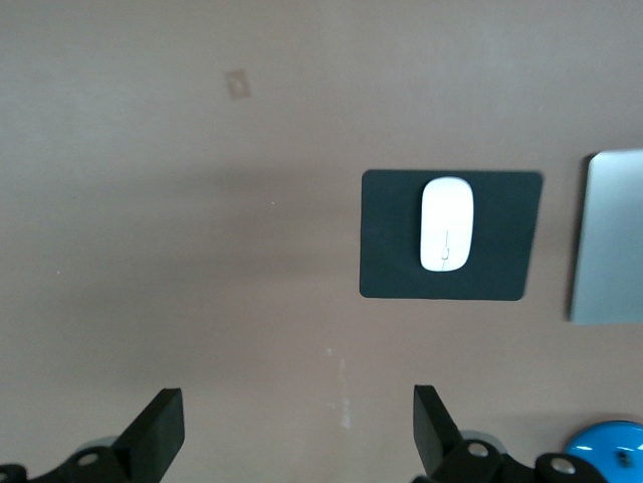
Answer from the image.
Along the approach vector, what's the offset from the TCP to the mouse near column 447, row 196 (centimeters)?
The mouse near column 447, row 196 is 28.3 cm ahead.
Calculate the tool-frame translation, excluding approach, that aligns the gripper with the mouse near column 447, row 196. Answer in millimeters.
It's 148 mm right and 93 mm up.
